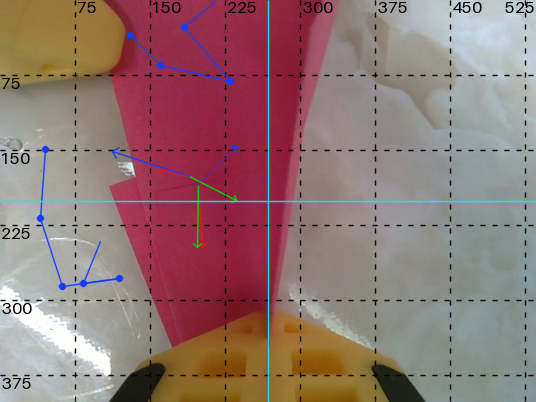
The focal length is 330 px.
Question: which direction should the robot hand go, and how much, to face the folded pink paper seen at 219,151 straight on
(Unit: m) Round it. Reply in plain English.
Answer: 0.02 meters left and 0.04 meters up to line up with the folded pink paper seen at 219,151.

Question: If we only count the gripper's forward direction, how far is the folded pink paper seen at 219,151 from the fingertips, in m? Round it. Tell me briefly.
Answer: 0.03 meters ahead.

